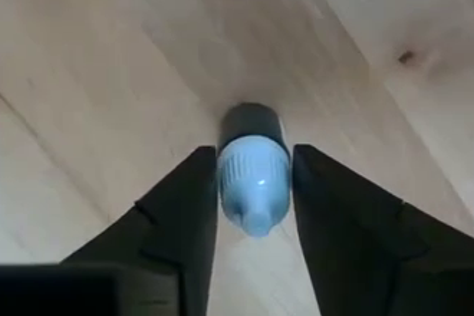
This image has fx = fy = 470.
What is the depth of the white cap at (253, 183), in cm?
9.8
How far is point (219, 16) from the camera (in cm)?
12.7
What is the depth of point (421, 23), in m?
0.126
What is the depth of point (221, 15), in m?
0.126
